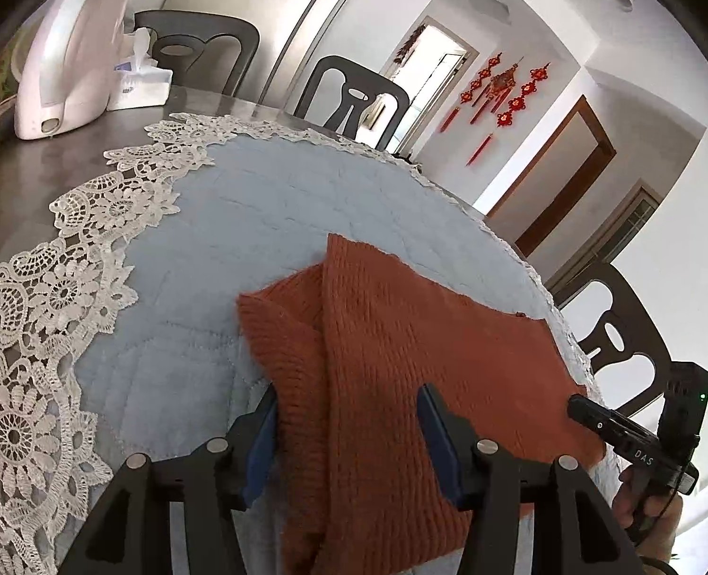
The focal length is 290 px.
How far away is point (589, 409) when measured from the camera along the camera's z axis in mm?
180

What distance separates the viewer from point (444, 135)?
116.08 inches

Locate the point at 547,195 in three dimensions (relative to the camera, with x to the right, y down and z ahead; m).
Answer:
(2.051, -1.025, 2.492)

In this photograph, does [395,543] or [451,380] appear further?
[451,380]

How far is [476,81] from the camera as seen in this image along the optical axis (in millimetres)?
2544

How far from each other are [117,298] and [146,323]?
23 mm

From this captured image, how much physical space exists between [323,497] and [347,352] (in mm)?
68

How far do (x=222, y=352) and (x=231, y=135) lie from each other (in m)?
0.279

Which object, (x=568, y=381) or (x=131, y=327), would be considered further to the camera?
(x=568, y=381)

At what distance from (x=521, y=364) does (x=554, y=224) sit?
10.332 feet

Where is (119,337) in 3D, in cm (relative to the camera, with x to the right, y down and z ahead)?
(-10.5, 2.0, 9.8)

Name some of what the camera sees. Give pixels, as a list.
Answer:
- table [34,162]
- tissue pack [140,82]

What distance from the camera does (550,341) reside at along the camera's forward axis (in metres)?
0.299

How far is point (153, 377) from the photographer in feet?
0.316

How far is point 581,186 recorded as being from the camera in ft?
7.301

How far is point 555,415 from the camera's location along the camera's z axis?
0.194 metres

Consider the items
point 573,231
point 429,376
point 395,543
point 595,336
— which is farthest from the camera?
point 573,231

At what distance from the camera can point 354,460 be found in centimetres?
10.0
